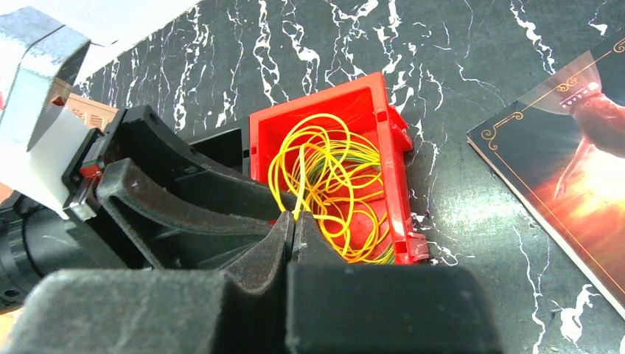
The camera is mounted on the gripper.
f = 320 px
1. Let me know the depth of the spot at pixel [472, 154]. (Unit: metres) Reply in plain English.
Close to 0.259 meters.
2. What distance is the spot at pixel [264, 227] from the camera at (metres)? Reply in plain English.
It's roughly 0.184 meters from the lens.
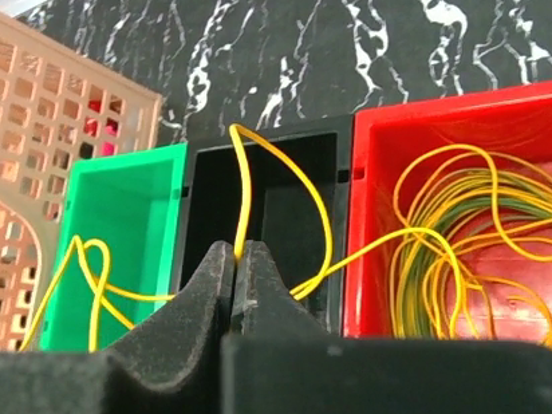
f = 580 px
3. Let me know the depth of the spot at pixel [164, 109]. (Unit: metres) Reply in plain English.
Close to 0.524 meters.
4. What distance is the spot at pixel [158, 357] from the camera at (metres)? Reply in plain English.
It's roughly 0.076 meters from the lens.
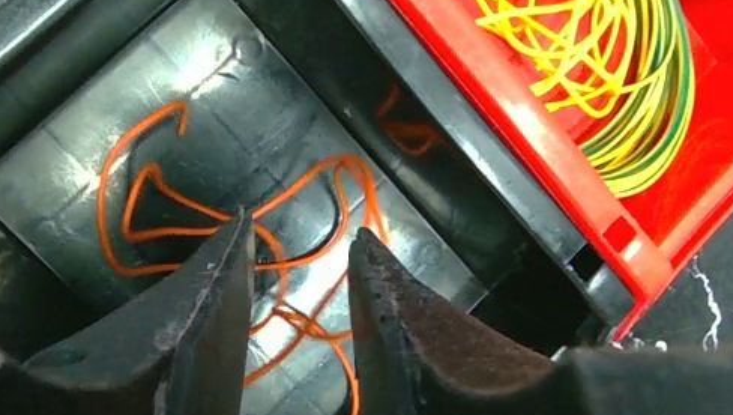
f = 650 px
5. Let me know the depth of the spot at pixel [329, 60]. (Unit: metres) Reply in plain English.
Close to 0.168 meters.
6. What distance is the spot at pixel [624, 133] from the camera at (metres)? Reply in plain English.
It's roughly 0.225 meters from the lens.
